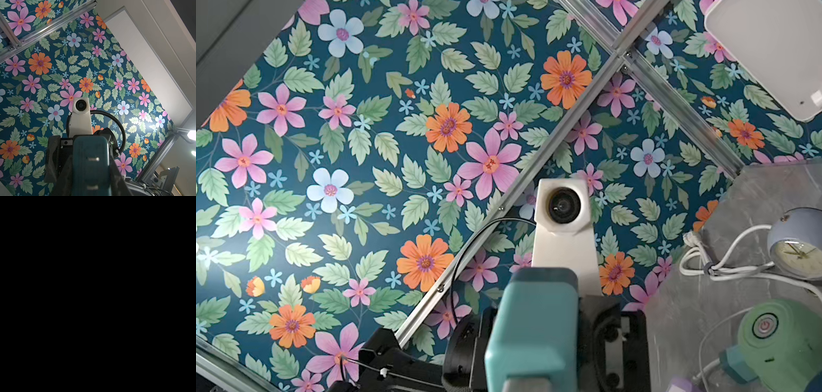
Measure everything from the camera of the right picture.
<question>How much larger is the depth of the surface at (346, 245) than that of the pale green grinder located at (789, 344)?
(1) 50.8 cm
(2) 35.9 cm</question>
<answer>1</answer>
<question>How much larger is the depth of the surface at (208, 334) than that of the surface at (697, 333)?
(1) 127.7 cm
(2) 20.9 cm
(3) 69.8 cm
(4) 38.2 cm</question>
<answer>2</answer>
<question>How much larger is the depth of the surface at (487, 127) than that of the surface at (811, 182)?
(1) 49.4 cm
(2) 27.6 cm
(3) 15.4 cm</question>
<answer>2</answer>
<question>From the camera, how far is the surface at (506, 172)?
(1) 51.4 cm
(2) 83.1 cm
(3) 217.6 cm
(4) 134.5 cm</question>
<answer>2</answer>
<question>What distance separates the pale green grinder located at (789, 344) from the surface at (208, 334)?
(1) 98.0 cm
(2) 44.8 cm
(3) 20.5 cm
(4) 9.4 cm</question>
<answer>1</answer>
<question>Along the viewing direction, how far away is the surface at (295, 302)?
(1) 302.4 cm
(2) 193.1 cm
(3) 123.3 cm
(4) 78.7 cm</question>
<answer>4</answer>
